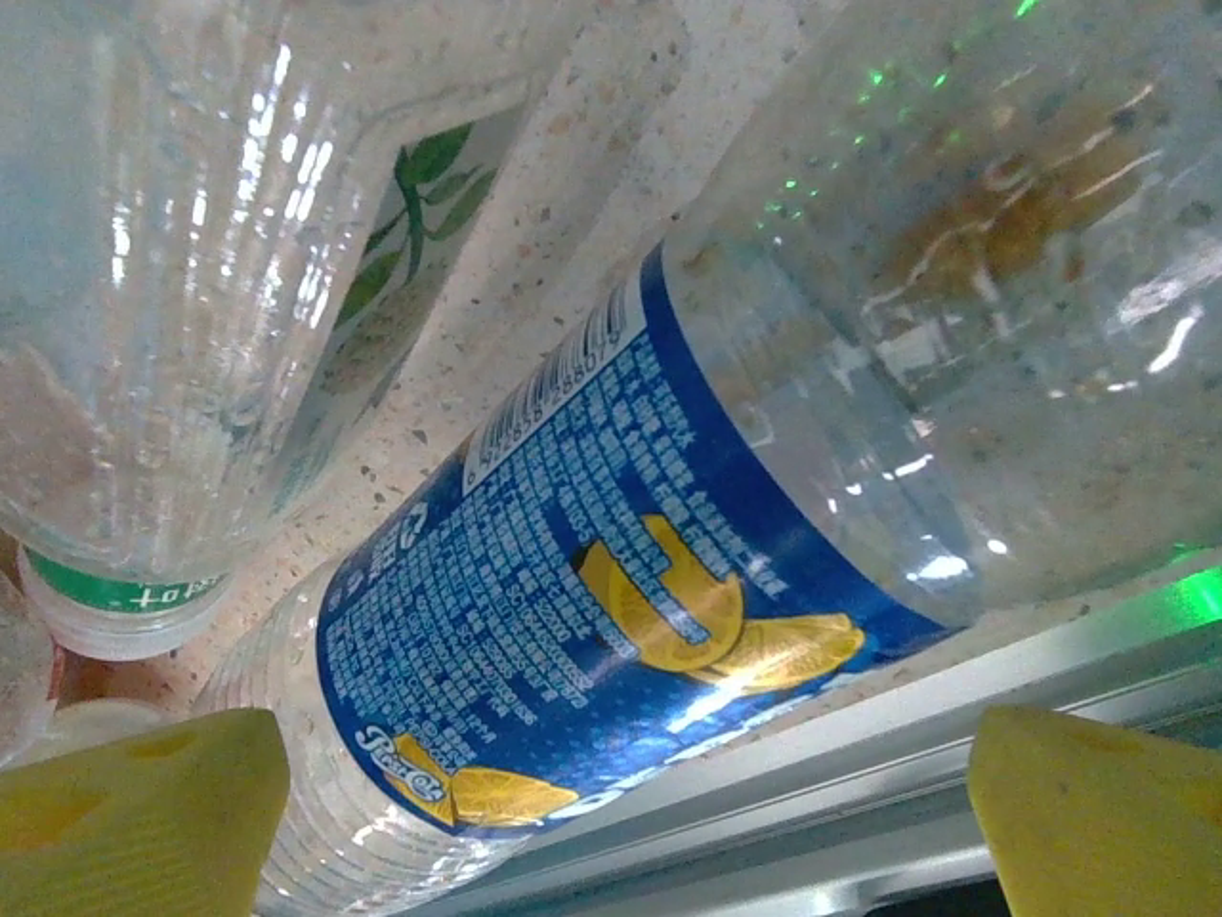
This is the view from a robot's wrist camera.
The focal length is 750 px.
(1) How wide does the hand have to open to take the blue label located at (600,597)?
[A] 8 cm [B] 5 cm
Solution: [B] 5 cm
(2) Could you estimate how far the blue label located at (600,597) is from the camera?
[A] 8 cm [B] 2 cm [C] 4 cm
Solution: [A] 8 cm
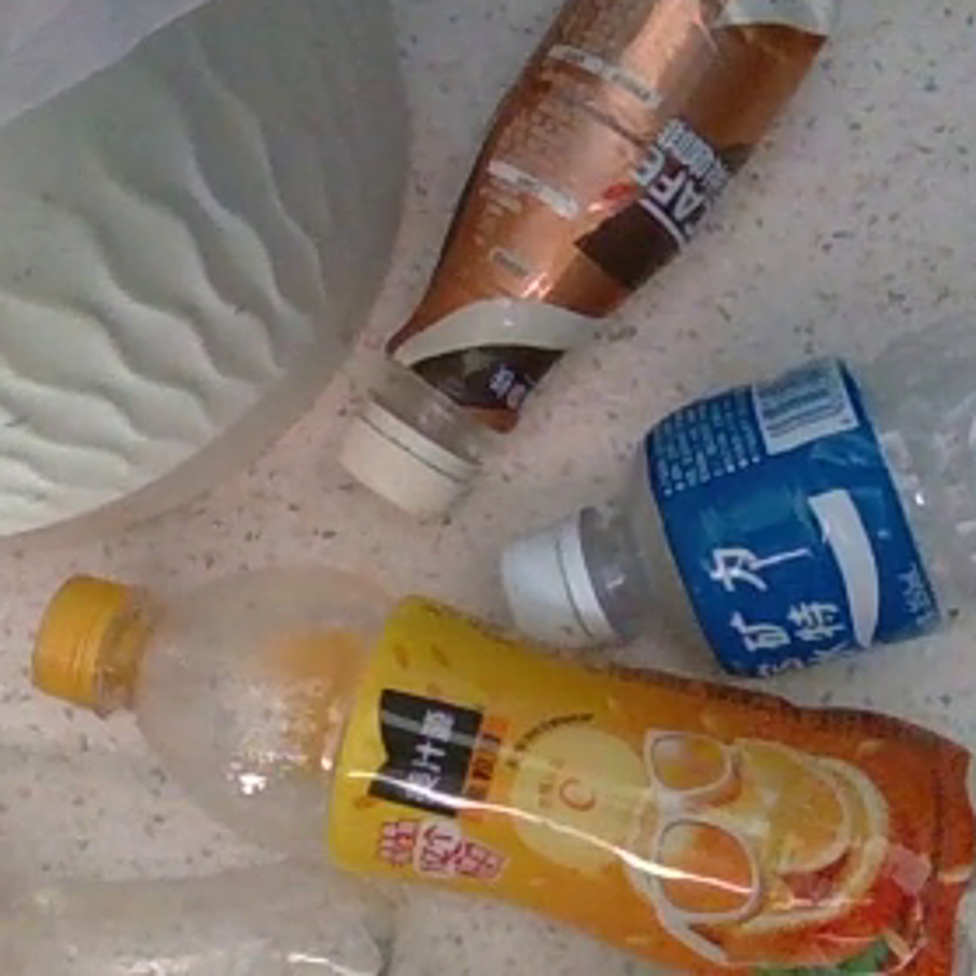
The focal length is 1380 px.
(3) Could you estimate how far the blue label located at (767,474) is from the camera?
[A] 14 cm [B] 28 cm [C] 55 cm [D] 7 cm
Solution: [B] 28 cm
